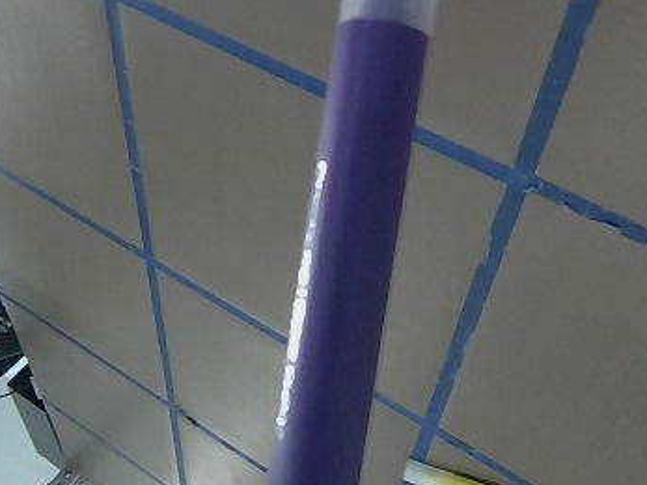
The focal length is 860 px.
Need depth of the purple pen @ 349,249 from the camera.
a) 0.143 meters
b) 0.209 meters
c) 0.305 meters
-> a)
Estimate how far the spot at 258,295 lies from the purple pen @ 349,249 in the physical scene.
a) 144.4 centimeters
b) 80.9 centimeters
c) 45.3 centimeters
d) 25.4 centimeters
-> c)
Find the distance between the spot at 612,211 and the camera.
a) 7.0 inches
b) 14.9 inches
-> b)
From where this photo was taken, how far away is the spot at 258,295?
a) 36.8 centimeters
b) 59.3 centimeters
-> b)
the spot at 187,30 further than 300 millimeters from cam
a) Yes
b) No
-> a)
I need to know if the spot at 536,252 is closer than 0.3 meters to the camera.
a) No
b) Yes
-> a)
